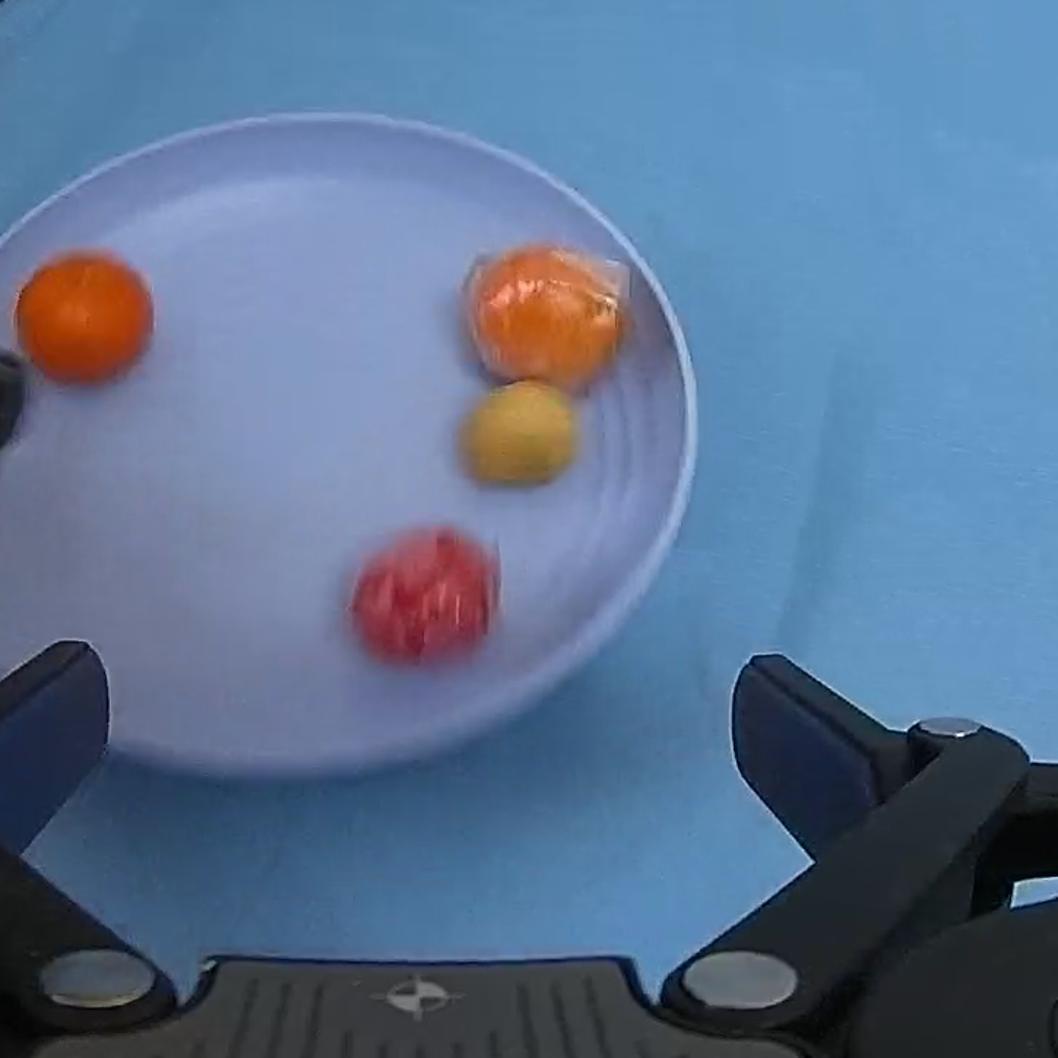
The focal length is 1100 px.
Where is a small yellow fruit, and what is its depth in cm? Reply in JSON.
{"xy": [518, 430], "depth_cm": 26.0}
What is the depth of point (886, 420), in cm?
28.7
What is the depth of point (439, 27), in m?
0.399
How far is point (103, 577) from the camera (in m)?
0.258
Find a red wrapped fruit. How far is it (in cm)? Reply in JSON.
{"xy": [423, 592], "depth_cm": 23.4}
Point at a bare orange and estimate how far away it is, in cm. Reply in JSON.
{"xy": [82, 316], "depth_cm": 27.7}
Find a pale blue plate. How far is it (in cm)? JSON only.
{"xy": [284, 189], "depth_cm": 32.6}
